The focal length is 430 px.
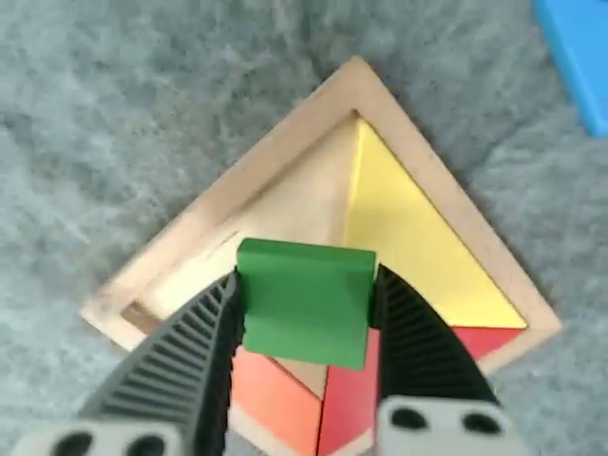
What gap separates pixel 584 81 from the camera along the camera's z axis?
0.12 metres

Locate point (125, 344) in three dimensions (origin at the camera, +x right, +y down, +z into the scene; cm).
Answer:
(-6.2, 4.1, 15.1)

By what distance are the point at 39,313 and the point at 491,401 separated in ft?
0.49

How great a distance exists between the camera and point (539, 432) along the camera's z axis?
0.19 m

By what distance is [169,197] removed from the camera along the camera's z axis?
139mm

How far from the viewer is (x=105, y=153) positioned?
0.13 meters

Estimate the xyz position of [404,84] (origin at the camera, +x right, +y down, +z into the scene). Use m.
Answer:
(0.030, -0.043, 0.129)

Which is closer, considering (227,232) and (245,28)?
(245,28)

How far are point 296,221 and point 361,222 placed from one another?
21mm

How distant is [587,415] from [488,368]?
0.07 metres

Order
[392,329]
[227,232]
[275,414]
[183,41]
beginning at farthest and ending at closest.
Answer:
[275,414] → [227,232] → [183,41] → [392,329]

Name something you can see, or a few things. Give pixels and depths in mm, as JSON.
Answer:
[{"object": "yellow triangle", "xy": [408, 247], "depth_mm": 140}]

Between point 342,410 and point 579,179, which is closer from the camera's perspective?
point 579,179

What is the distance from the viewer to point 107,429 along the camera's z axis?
2.76 inches

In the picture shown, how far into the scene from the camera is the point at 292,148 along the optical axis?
12.7cm

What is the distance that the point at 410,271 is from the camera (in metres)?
0.14

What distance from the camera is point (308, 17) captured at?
0.393ft

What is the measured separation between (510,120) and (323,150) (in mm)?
59
